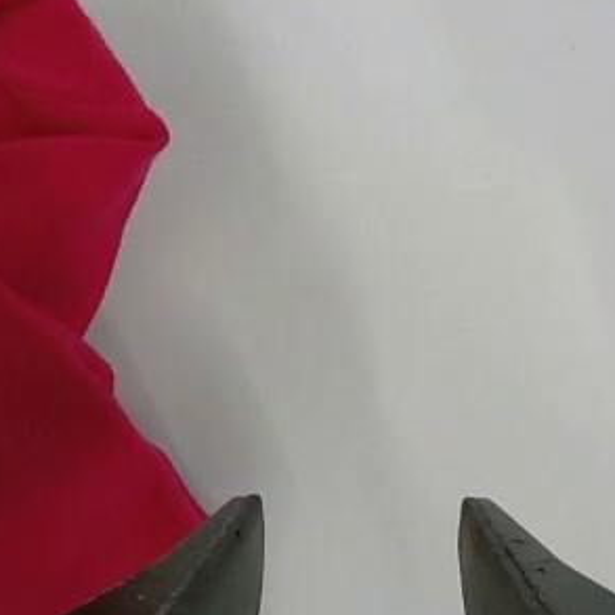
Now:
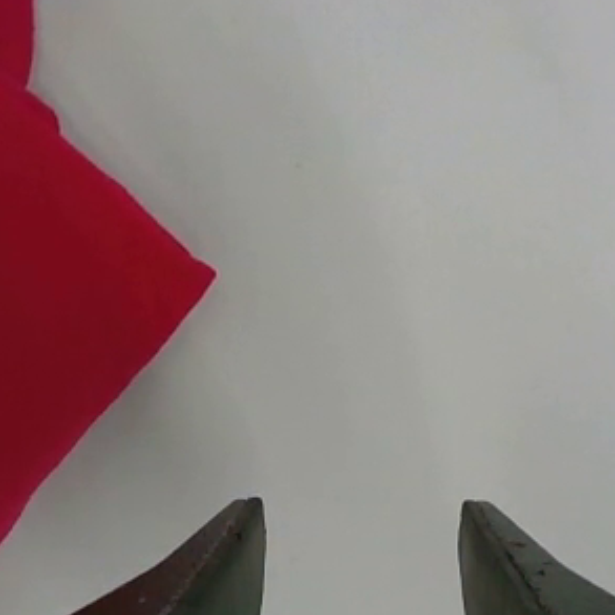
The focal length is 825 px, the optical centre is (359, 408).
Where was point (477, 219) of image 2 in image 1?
out of view
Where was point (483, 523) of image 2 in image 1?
on the gripper
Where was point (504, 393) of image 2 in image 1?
out of view
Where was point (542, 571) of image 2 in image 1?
on the gripper
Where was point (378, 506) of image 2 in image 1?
out of view
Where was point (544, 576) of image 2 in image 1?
on the gripper
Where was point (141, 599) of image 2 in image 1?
on the gripper
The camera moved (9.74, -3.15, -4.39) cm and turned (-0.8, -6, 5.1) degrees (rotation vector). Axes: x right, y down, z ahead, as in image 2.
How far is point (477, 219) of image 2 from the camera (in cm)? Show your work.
Same point in image 1: out of view, so can't triangulate
Estimated depth ≈ 28.0 cm
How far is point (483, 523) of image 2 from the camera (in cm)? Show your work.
Same point in image 1: it moves with the camera, so can't triangulate
Estimated depth ≈ 12.7 cm
